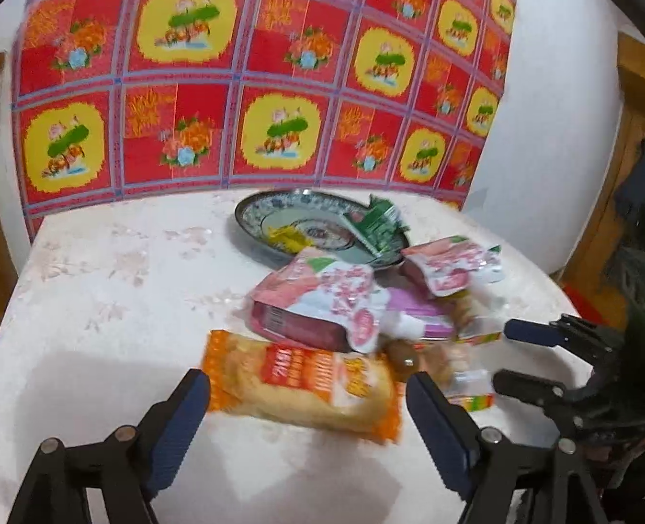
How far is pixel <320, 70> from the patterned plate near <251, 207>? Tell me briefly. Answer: Roughly 23.1 centimeters in a straight line.
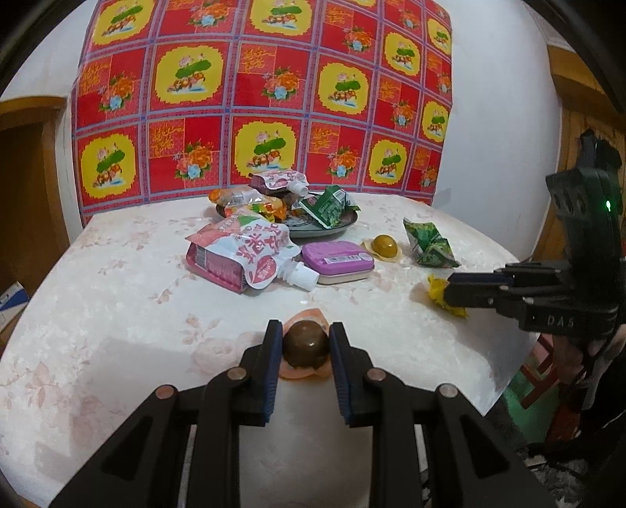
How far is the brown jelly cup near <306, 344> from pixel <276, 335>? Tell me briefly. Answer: Roughly 1.6 centimeters in a straight line.
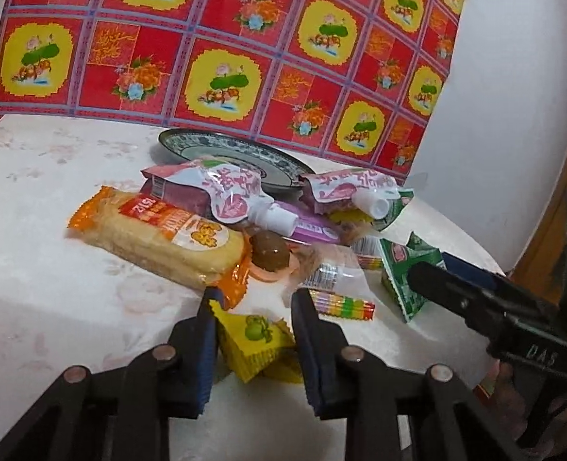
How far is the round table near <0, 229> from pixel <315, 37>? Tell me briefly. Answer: Roughly 49.8 centimeters in a straight line.
